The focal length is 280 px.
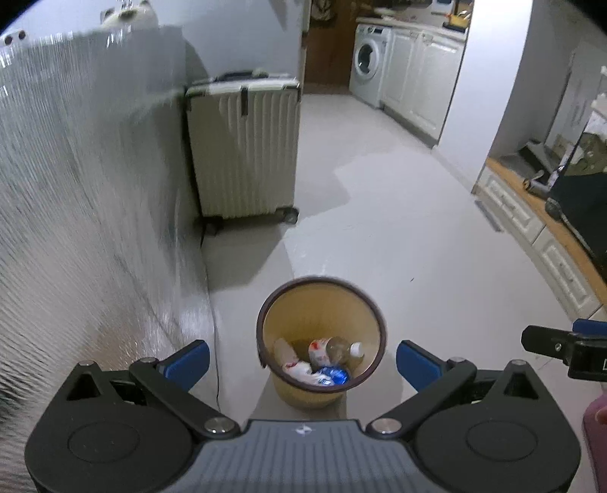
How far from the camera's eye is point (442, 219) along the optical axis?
3.891 ft

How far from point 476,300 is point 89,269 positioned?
43.11 inches

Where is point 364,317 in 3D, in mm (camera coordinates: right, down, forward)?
(128, 84, 580)

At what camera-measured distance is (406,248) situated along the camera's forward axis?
3.427 feet

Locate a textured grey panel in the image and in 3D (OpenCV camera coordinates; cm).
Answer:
[87, 212], at (-15.9, -4.8, 16.1)

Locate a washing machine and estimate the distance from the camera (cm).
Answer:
(370, 60), 194.9 cm

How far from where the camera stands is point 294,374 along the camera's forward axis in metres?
0.591

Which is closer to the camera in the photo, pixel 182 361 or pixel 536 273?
pixel 182 361

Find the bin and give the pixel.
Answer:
[322, 394]

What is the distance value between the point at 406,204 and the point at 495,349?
2.476 ft

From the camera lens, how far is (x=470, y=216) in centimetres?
123.6

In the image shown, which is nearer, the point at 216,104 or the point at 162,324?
the point at 162,324

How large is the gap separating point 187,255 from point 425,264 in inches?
32.46

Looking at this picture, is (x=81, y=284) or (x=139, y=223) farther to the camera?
(x=139, y=223)

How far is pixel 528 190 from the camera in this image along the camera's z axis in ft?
3.314

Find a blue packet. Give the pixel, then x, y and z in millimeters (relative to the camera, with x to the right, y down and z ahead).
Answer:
(335,375), at (72, 214, 591)

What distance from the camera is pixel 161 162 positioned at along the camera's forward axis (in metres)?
0.404

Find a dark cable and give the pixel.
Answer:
[216, 341]

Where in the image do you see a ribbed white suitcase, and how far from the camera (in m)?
(242, 148), 0.789 m

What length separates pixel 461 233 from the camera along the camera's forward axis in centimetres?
114.1

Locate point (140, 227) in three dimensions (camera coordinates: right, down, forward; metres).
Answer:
(-0.187, -0.057, 0.285)

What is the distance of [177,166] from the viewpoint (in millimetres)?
573

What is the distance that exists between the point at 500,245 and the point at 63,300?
1496 millimetres
